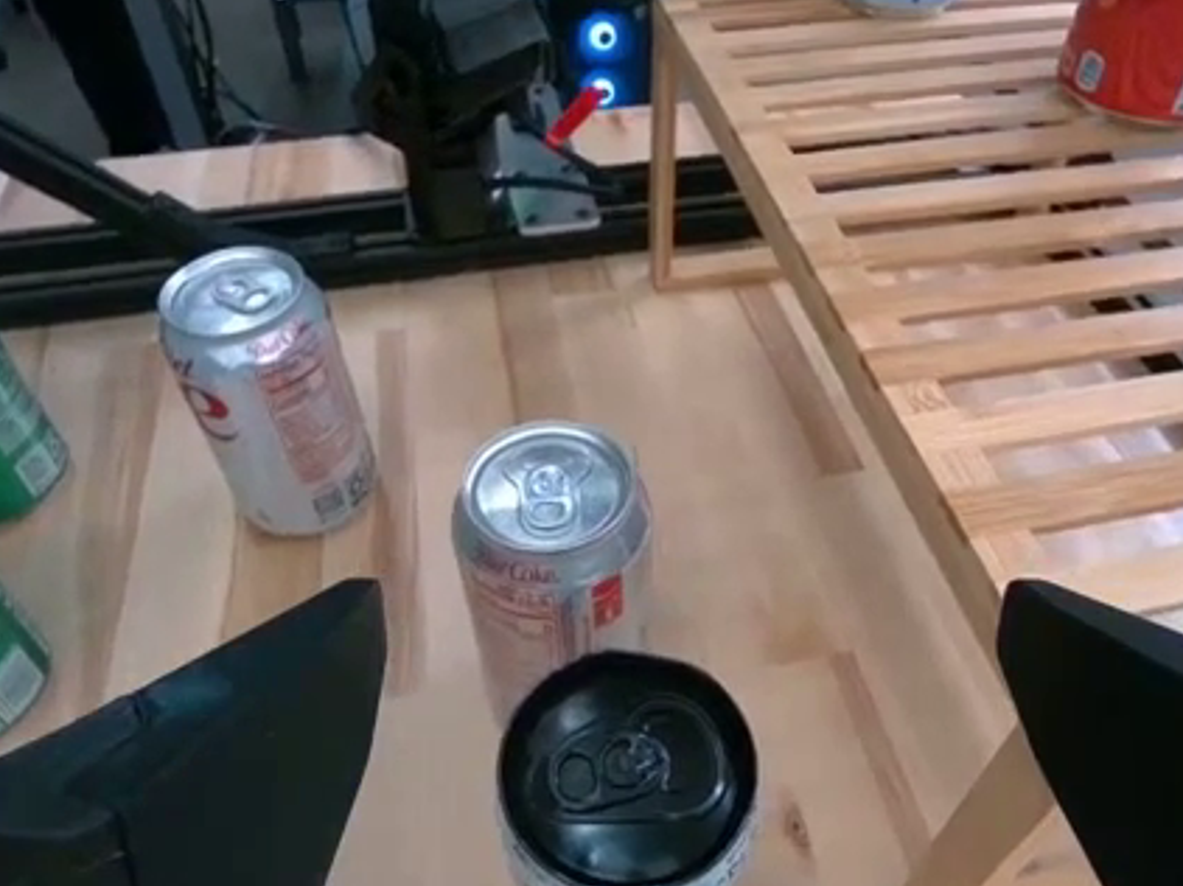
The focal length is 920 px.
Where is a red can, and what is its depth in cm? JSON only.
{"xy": [1170, 29], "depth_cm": 32.2}
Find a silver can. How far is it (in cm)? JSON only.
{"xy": [253, 351], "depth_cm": 34.4}
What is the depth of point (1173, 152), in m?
0.340
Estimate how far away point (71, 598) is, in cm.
40.0
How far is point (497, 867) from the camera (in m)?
0.327
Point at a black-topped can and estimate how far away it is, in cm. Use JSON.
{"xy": [626, 747], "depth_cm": 19.2}
